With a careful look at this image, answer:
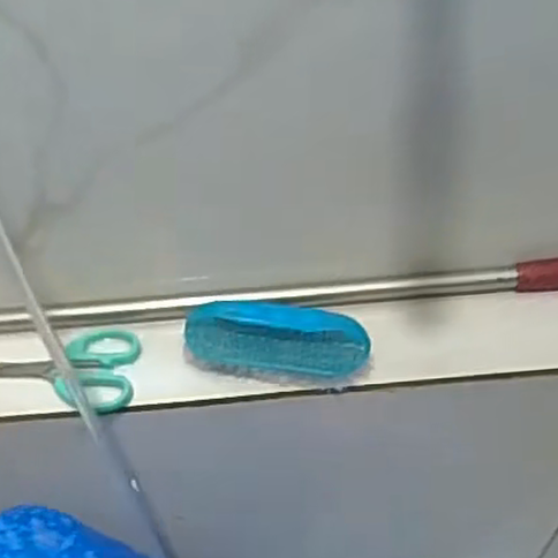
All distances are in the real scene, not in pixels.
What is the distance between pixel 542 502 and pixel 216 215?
44.7 centimetres

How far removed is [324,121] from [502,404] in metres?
0.414

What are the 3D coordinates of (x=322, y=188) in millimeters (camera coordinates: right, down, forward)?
(28, -57, 553)

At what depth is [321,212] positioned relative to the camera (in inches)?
22.25

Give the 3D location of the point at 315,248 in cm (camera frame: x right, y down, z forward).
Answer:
(2.5, -2.0, 58.0)

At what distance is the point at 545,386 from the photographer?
2.585 ft

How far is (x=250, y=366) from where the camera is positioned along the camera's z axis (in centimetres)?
55.4

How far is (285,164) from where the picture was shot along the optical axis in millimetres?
540

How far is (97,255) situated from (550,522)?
0.503 meters

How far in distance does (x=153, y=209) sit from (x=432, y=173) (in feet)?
0.599

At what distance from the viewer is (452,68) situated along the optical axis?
0.490 metres

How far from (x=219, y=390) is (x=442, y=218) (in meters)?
0.192

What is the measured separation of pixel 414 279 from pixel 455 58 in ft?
0.564

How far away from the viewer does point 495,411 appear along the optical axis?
81.6cm

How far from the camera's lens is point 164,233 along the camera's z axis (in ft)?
1.870

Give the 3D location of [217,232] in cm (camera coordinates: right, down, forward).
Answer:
(-4.2, -3.1, 57.6)

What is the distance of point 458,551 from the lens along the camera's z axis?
82.8cm

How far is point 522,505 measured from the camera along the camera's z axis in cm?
79.5
